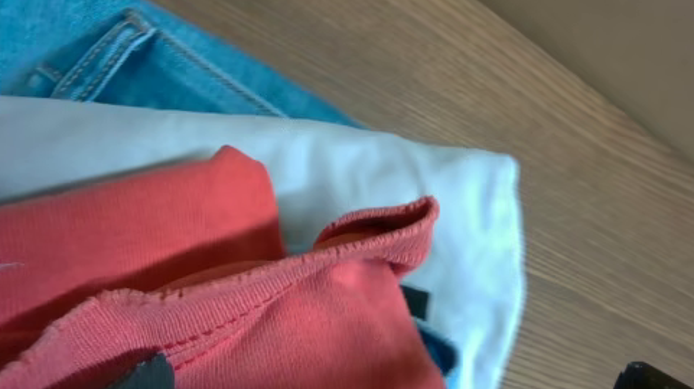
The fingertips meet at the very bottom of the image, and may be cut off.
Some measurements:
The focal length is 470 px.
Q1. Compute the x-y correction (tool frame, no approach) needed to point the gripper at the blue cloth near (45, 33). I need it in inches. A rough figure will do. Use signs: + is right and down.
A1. (-5, -2)

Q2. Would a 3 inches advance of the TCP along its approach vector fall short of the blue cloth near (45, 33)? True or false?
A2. true

